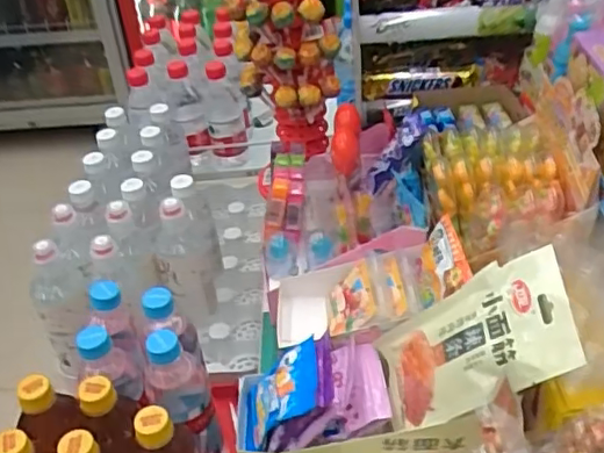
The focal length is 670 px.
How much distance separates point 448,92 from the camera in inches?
31.36

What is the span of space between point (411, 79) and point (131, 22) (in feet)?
6.717

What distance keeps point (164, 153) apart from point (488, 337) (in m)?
0.601

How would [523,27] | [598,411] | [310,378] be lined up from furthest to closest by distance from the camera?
[523,27] > [310,378] > [598,411]

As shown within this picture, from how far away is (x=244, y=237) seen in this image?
1049 mm

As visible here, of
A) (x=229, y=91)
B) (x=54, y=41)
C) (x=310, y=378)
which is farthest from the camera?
(x=54, y=41)

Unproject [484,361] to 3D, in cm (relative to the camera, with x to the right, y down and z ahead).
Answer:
(13.7, 10.2, 50.5)

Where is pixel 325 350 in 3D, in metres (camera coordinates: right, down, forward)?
(0.021, 0.111, 0.600)

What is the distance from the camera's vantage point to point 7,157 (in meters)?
2.470

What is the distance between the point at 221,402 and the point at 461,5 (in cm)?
54.4

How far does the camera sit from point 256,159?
3.479ft

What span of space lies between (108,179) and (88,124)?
1.430m

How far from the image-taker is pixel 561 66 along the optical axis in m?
0.659

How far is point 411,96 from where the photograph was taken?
79.8 cm

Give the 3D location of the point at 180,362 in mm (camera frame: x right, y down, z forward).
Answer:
(-118, 133, 646)

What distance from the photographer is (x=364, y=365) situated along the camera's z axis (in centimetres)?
58.7

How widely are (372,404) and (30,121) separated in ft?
7.104

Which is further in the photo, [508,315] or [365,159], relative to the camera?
[365,159]

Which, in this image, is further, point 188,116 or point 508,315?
point 188,116

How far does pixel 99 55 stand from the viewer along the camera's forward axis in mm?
2291

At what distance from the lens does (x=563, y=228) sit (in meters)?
0.591

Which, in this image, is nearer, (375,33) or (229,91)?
(375,33)

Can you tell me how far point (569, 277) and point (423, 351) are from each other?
0.431 feet
